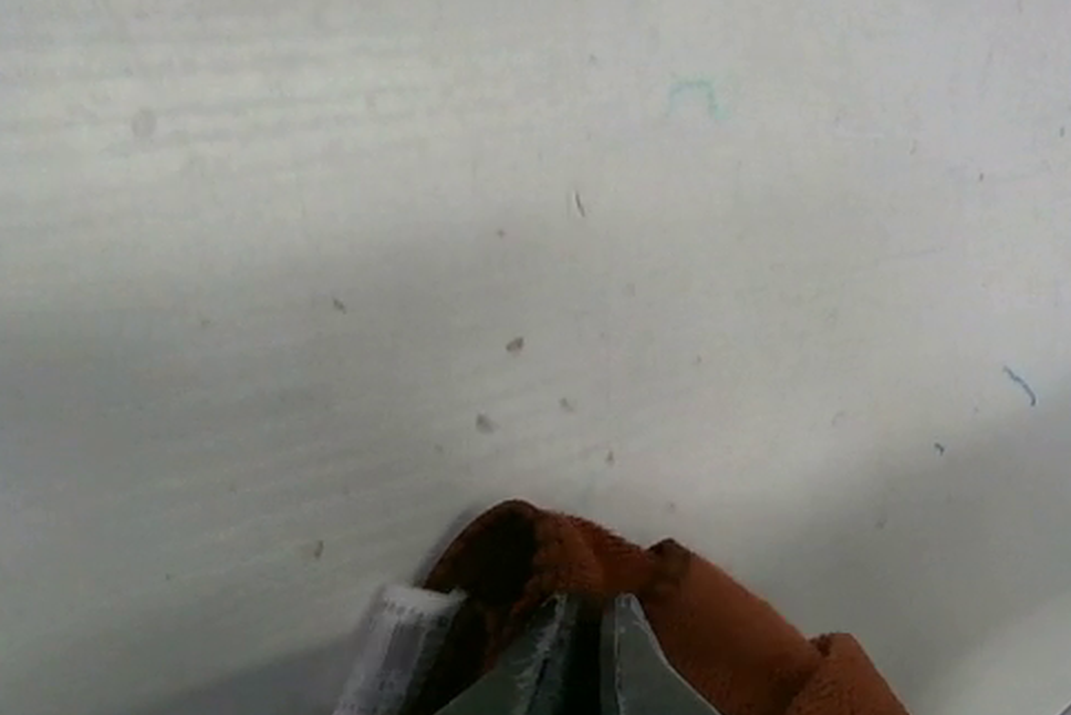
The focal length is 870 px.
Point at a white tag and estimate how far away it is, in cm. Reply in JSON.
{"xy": [408, 620], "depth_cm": 15.4}
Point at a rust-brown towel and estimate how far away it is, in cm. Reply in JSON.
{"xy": [810, 700], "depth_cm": 14.1}
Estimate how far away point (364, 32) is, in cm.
13.5
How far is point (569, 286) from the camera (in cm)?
16.5
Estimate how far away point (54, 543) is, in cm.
11.9
